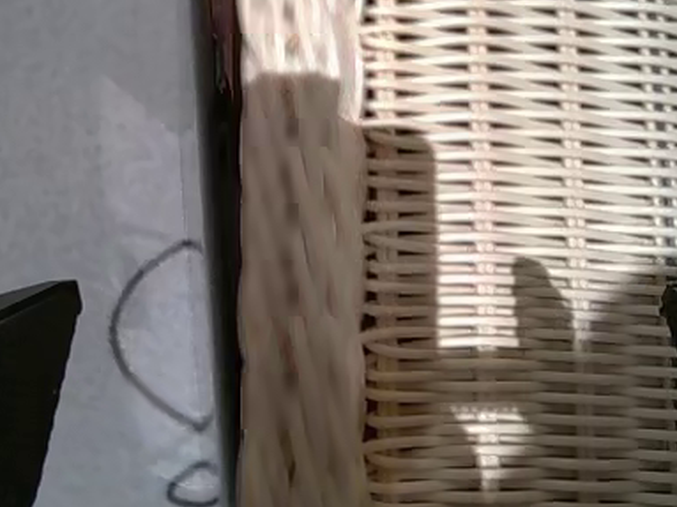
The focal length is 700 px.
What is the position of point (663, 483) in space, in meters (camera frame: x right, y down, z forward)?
(0.078, 0.055, 0.172)

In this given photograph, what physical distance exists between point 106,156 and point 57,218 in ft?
0.189

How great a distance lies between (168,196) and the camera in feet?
1.633

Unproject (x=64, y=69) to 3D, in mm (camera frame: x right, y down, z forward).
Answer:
(-204, -137, 500)

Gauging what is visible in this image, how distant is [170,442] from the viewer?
490mm

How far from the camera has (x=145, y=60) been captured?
0.504 meters

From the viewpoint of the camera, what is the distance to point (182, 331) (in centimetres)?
49.4

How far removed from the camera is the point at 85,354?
0.489 metres

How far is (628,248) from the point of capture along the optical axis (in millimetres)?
177

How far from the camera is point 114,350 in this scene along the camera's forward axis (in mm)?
490

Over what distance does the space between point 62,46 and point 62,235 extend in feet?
0.467

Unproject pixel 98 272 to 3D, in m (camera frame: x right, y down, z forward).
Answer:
(-0.174, 0.014, 0.492)

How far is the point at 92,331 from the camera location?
490 millimetres

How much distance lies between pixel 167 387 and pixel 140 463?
57 mm

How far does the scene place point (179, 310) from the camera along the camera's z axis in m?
0.494

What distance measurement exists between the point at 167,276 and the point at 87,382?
95 millimetres
